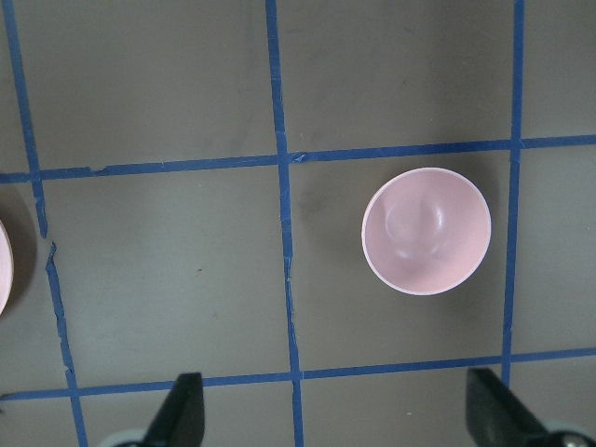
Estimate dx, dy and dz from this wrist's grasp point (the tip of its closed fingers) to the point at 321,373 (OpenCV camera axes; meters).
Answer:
(0.012, 0.106, 0.316)

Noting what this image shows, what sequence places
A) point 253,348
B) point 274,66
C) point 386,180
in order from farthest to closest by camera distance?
point 253,348, point 386,180, point 274,66

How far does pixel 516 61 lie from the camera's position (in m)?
0.417

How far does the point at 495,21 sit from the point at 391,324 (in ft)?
1.044

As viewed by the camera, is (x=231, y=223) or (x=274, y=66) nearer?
(x=274, y=66)

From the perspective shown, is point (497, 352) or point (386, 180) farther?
point (497, 352)

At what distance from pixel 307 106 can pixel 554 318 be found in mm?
353

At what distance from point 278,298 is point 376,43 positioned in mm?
271

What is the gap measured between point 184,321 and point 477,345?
0.319 metres

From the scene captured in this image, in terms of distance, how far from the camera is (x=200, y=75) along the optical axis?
408 millimetres

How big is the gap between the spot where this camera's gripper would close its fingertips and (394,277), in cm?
26.2

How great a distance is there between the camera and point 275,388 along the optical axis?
477mm

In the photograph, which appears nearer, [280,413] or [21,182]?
[21,182]

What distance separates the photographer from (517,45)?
1.357 feet

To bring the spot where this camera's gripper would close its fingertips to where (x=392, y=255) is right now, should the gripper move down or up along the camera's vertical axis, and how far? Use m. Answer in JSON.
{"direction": "up", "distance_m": 0.027}

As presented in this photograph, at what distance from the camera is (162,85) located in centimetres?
40.8

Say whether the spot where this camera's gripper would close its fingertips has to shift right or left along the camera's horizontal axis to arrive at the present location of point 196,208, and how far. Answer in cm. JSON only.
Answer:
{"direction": "left", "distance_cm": 11.6}

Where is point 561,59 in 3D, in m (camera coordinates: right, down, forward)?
(0.254, -0.161, 0.418)

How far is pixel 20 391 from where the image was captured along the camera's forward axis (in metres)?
0.466

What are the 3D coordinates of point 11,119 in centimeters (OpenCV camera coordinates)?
(-27.4, -10.0, 40.9)

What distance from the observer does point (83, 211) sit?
0.429 metres

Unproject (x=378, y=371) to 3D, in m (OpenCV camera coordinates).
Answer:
(0.088, 0.162, 0.478)

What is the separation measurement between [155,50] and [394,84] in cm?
22.7

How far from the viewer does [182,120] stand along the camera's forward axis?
0.416 m

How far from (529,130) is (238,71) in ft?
0.959

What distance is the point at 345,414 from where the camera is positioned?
48.8cm

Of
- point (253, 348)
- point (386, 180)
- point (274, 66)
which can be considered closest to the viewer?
point (274, 66)
